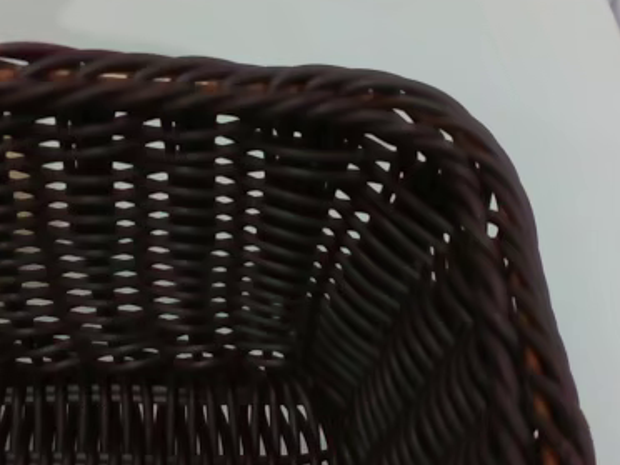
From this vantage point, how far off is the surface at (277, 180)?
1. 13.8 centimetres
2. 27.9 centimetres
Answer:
2.
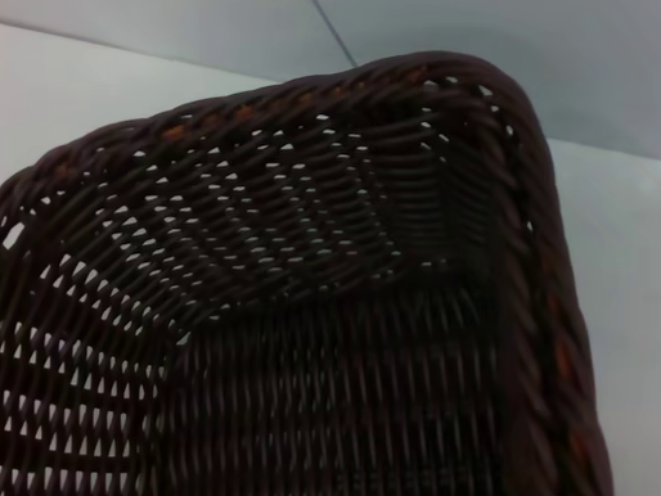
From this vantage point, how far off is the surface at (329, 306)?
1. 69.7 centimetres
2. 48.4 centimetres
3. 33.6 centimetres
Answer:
3.
